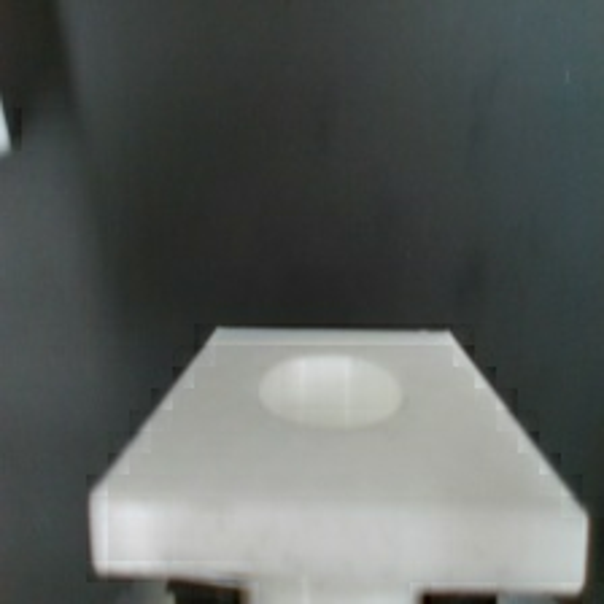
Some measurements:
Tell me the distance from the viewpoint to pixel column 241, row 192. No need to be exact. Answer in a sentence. It's about 120 mm away.
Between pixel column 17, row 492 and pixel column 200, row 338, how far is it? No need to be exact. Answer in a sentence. My estimate is 61 mm.
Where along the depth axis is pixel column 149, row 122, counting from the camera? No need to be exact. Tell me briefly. Depth: 114 mm.
